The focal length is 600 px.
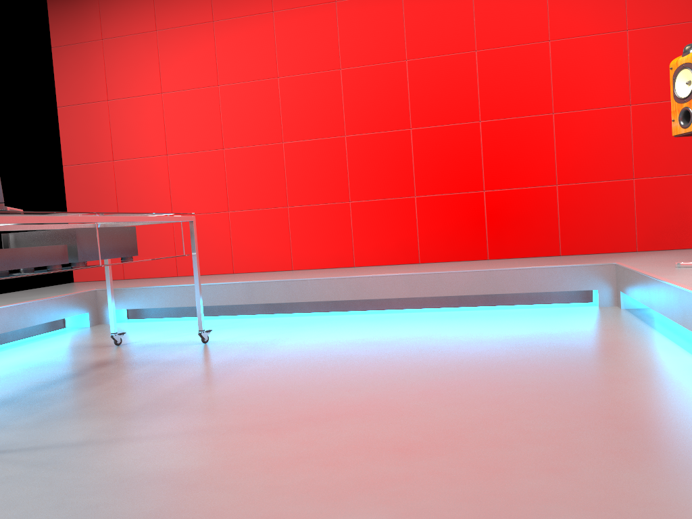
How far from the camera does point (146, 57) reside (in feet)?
16.0

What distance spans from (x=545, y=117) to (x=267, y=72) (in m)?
2.11

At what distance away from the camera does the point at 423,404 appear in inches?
72.9

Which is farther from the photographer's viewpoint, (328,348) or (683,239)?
(683,239)

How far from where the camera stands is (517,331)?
2904 millimetres

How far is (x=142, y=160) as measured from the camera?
4.95 meters

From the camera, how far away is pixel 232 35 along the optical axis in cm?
470

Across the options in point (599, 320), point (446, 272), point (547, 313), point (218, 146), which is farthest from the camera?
point (218, 146)

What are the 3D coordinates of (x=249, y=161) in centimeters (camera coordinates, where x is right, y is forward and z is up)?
(-77, 474, 77)

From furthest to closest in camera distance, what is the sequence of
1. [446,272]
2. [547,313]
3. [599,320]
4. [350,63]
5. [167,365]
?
[350,63], [446,272], [547,313], [599,320], [167,365]

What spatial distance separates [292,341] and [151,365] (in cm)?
70

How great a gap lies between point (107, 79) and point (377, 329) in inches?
132

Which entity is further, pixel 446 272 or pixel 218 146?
pixel 218 146

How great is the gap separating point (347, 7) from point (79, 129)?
8.11ft

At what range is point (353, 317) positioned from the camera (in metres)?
3.70

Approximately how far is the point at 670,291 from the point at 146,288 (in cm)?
318

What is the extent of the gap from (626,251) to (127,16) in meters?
4.26

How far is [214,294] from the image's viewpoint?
4.01 m

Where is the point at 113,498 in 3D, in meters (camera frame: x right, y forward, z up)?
(-0.51, 1.33, -0.53)

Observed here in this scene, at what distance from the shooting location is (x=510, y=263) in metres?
3.93

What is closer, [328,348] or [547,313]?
[328,348]

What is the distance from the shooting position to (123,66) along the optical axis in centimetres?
493

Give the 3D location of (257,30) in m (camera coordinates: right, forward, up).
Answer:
(-0.69, 4.65, 1.77)
